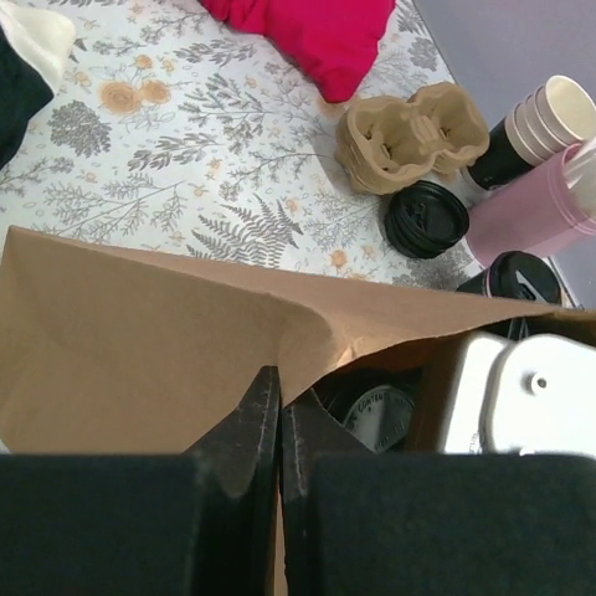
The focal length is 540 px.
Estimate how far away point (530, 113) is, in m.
0.629
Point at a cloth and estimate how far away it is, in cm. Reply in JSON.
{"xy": [327, 31], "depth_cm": 65.8}
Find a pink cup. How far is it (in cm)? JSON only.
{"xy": [532, 220], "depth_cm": 62.8}
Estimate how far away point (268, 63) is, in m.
0.658
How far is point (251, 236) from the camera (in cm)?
57.5
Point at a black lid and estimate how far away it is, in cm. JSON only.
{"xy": [524, 279], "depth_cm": 56.1}
